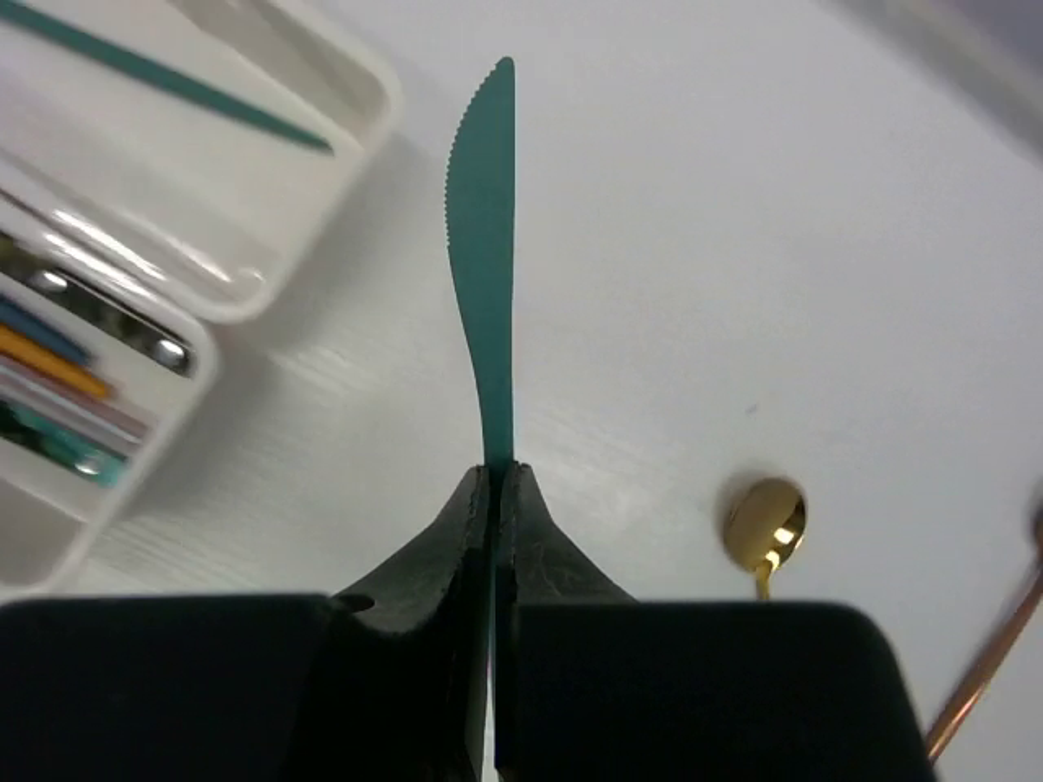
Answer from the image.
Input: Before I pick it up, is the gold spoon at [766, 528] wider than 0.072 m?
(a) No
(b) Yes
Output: a
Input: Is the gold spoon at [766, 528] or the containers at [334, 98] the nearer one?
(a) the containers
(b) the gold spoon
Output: a
